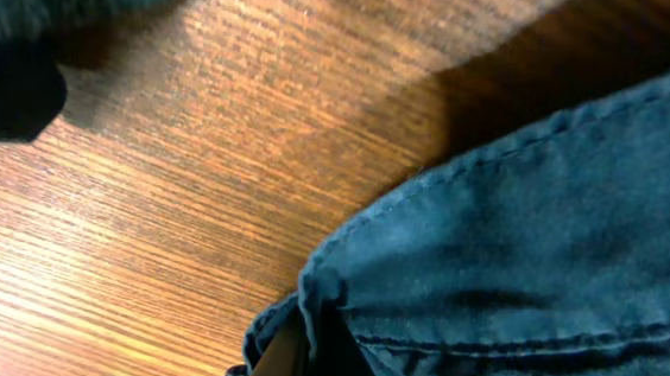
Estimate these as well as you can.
Between the point at (99, 185) and the point at (222, 126), what's the distance?
[A] 0.2 inches
[B] 1.3 inches
[C] 0.7 inches
[D] 0.4 inches
Answer: B
Estimate how far the point at (212, 89) lies from the point at (266, 357) in the physical scene.
[A] 1.9 inches
[B] 0.9 inches
[C] 8.5 inches
[D] 4.0 inches
Answer: A
Is distance camera to the point at (222, 126) smaller than 6 inches?
[A] No
[B] Yes
Answer: B
How far does the point at (568, 371) sit from the point at (579, 118)?
[A] 3.0 inches
[B] 1.4 inches
[C] 6.3 inches
Answer: A
